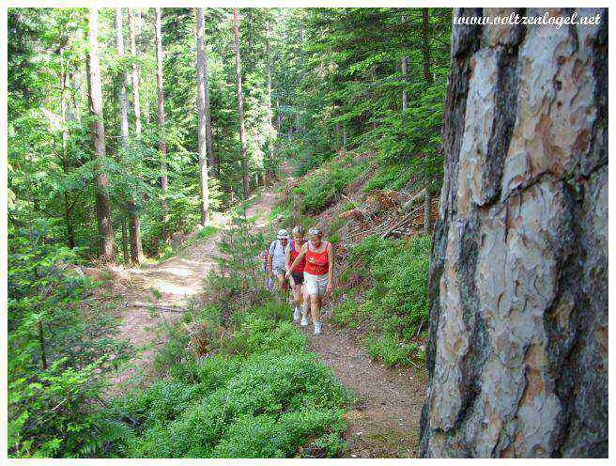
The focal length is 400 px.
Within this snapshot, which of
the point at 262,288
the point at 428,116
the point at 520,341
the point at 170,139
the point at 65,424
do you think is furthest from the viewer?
the point at 170,139

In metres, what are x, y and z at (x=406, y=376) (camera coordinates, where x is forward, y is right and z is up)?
(5.57, 1.38, -2.02)

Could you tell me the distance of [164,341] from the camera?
29.6ft

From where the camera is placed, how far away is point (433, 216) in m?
8.65

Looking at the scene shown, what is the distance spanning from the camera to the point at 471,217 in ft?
5.70

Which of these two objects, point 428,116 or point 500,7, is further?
point 428,116

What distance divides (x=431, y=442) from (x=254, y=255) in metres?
7.45

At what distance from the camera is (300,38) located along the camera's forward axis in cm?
4147

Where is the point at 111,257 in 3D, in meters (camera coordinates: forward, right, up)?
(12.93, -6.43, -0.81)

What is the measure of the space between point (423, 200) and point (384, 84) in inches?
148

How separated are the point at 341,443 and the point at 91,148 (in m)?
12.4

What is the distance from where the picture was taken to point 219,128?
2697 centimetres

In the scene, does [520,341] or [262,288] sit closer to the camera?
[520,341]

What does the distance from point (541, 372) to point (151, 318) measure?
10.5 meters

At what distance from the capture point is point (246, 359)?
263 inches

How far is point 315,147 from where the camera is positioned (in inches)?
1016

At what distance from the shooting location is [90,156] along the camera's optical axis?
12594 millimetres

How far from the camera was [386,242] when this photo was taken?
9.28m

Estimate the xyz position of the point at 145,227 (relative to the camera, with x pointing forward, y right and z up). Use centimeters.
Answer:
(2377, -980, 31)

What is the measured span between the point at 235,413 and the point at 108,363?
184cm

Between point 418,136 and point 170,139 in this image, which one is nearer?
point 418,136

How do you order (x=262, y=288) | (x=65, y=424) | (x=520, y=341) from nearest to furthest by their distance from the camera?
(x=520, y=341)
(x=65, y=424)
(x=262, y=288)

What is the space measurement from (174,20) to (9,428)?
90.1 ft
